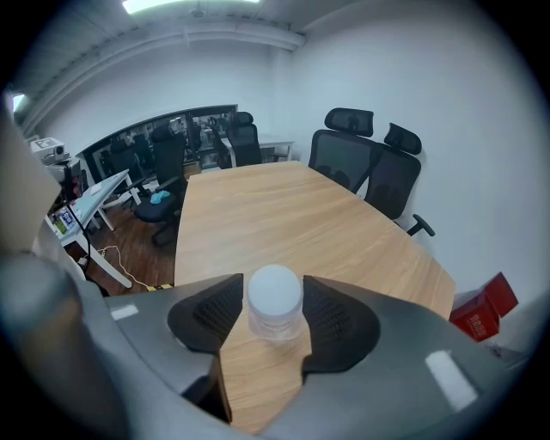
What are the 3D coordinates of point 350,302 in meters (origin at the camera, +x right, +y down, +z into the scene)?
(0.036, 0.041, 0.052)

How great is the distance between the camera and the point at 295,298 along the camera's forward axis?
3.47 inches

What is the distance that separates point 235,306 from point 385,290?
0.359 metres

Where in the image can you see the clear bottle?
(275, 311)

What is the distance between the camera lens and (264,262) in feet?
0.980

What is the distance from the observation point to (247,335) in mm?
183

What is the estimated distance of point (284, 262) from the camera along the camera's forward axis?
301mm

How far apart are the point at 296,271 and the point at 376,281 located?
21.1 centimetres

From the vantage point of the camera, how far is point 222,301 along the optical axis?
0.068 m

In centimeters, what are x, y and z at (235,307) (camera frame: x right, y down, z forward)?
(-2.9, 6.5, 8.1)

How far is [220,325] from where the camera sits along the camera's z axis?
6.4cm

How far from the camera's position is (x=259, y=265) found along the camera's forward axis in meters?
0.293

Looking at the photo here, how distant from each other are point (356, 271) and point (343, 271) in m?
0.037

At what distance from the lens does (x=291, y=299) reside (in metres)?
0.088

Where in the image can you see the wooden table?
(259,223)

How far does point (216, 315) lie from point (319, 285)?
6.6 centimetres
